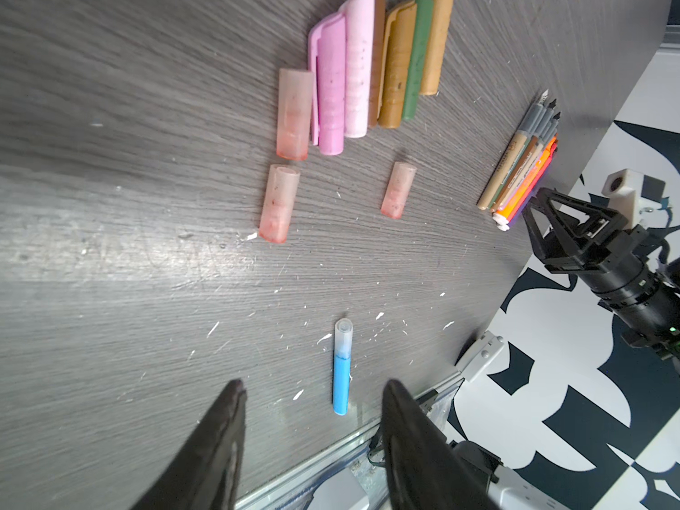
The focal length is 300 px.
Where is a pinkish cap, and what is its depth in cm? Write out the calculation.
Pixel: (296, 79)
Opposite edges: (278, 113), (311, 115)
Apparent size = sqrt((311 - 278)**2 + (115 - 113)**2) = 33 px
Actual size ~ 1.5 cm
Distance = focal length * actual size / apparent size = 300 * 1.5 / 33 = 13.6 cm
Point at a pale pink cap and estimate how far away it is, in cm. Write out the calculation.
Pixel: (284, 177)
Opposite edges: (270, 242), (286, 165)
Apparent size = sqrt((286 - 270)**2 + (242 - 165)**2) = 79 px
Actual size ~ 3.8 cm
Distance = focal length * actual size / apparent size = 300 * 3.8 / 79 = 14.4 cm
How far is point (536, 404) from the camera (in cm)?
67.4
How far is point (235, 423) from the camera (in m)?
0.08
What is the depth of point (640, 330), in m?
0.36
